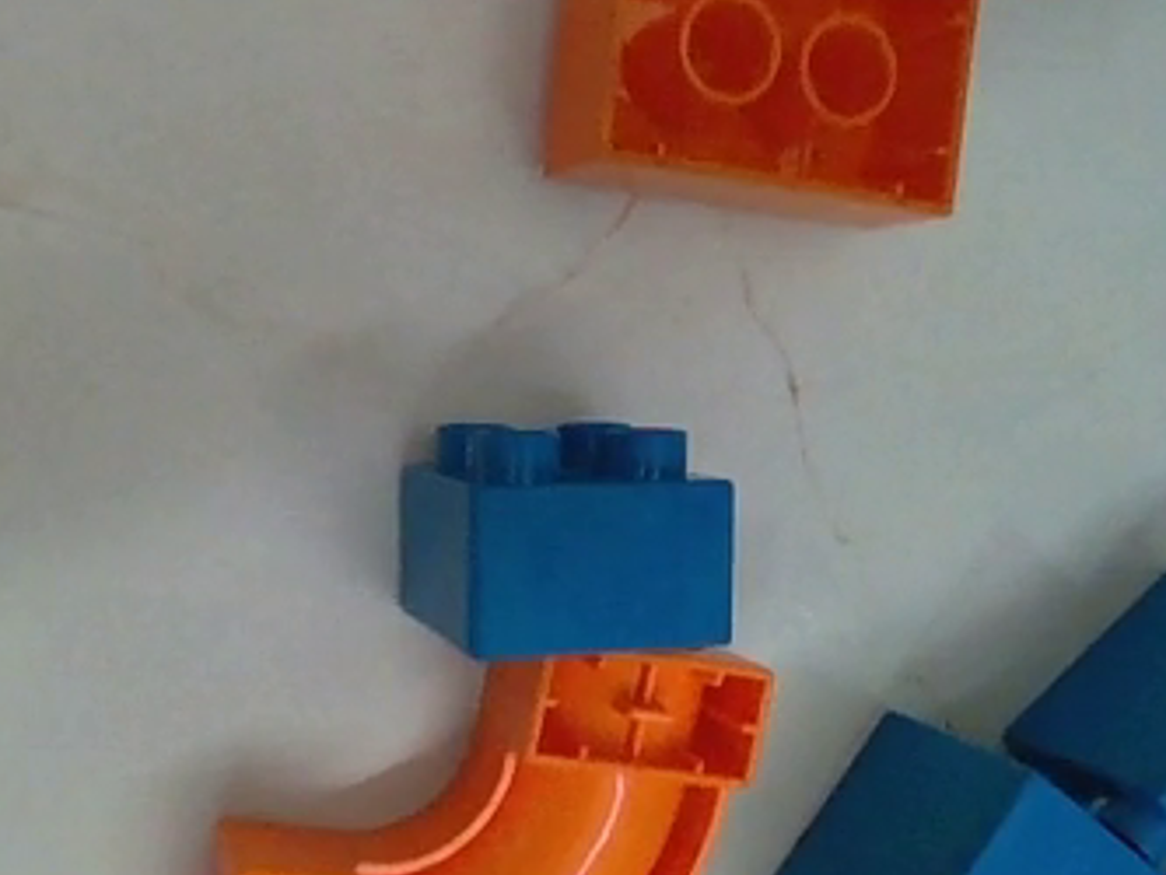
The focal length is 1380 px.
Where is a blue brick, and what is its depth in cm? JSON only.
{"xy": [936, 827], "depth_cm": 17.9}
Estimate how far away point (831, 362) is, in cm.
19.3
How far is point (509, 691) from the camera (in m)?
0.174
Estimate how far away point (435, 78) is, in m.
0.174
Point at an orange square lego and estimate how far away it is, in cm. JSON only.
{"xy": [758, 61], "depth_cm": 16.5}
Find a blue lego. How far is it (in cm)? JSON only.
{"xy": [572, 540], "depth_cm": 15.1}
